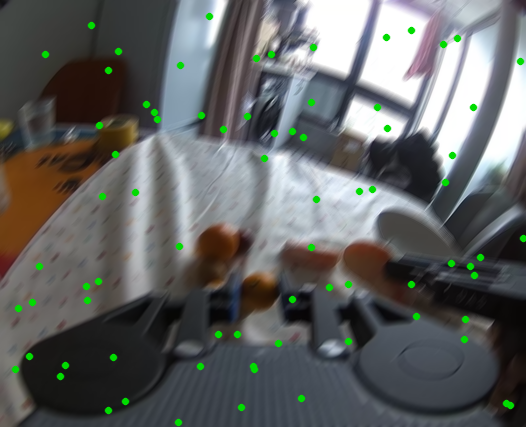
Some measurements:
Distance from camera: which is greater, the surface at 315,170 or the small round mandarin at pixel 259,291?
surface at 315,170
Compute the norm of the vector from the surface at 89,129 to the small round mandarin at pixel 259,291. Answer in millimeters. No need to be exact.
600
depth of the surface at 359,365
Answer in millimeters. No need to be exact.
51
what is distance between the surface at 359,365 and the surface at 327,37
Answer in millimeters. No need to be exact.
3112
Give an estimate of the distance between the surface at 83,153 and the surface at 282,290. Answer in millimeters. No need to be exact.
465
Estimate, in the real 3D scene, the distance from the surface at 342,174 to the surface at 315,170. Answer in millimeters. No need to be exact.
83
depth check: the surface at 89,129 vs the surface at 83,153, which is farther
surface at 89,129
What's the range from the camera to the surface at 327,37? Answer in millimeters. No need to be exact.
2181
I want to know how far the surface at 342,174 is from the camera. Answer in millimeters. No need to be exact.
557
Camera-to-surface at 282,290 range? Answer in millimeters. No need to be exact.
120
